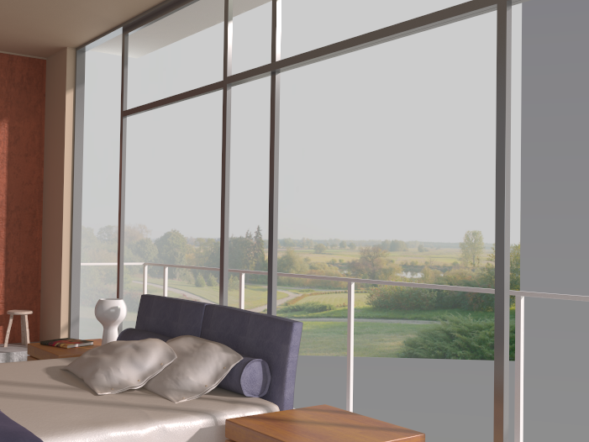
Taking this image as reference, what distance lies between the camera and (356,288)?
78.1ft

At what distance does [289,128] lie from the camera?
24.0 meters

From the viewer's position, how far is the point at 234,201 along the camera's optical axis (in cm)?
2397

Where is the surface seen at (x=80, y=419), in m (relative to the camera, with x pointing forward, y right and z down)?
(3.10, -0.90, 0.84)

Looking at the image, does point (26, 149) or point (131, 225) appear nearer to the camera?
point (26, 149)

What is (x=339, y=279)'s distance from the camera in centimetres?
518

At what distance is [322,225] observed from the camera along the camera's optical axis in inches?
940

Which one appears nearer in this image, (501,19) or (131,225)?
(501,19)

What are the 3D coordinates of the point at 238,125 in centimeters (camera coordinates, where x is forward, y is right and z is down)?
(2405, -182, -309)

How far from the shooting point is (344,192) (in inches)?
940

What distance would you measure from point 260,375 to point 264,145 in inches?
811

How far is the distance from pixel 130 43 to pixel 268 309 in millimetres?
3507

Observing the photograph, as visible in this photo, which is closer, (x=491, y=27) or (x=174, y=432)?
(x=174, y=432)

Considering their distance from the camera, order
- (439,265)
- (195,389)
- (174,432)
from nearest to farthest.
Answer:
(174,432), (195,389), (439,265)

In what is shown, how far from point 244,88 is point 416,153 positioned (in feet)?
19.4

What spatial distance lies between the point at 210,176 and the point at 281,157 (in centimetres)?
239

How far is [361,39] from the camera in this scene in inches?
155

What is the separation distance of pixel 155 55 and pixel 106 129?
292 cm

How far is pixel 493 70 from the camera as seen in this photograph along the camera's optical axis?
2385cm

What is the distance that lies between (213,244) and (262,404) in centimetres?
2061

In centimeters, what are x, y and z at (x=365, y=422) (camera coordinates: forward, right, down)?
(320, 30, 86)

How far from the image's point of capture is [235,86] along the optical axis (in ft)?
79.0

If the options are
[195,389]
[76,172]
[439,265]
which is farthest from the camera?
[439,265]
